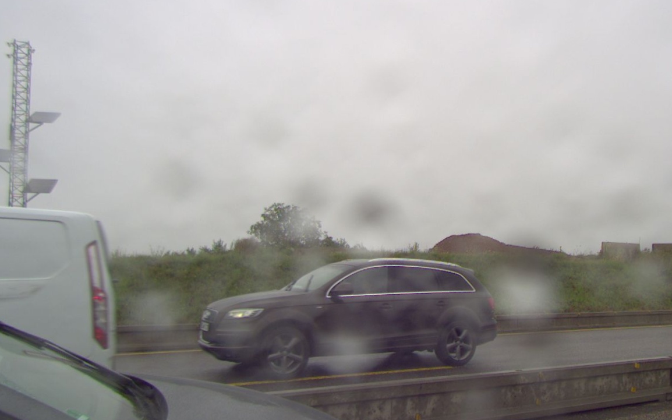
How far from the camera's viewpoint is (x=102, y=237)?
16.5ft

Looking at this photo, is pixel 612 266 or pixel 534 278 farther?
pixel 612 266

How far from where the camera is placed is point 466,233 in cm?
4428

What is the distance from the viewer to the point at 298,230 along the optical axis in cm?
7549

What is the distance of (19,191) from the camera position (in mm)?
4797

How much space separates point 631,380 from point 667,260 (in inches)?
1123

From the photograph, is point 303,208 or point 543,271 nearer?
point 543,271

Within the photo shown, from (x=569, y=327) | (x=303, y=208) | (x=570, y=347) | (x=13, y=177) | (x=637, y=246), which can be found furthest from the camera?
(x=303, y=208)

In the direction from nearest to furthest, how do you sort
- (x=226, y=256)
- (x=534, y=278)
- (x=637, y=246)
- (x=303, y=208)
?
(x=226, y=256)
(x=534, y=278)
(x=637, y=246)
(x=303, y=208)

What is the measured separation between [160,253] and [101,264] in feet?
1.55

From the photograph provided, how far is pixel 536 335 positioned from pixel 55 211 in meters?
10.8

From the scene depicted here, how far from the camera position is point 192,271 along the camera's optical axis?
5.25 metres

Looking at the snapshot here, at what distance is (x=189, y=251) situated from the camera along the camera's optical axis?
17.4 ft

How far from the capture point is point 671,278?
93.9 ft

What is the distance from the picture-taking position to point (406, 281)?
34.0ft

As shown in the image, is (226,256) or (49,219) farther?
(226,256)

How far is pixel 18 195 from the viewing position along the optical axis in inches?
188

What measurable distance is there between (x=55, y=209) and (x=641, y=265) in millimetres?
31250

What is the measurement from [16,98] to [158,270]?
5.41 ft

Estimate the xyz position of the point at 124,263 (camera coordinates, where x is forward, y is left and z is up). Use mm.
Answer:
(5036, 1774, -446)

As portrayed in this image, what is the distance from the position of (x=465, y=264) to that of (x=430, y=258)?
1729mm

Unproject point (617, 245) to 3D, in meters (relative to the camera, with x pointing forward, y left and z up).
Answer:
(32.81, -16.87, -2.00)

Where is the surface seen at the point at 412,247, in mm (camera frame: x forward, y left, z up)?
(25831, -3503, -1657)
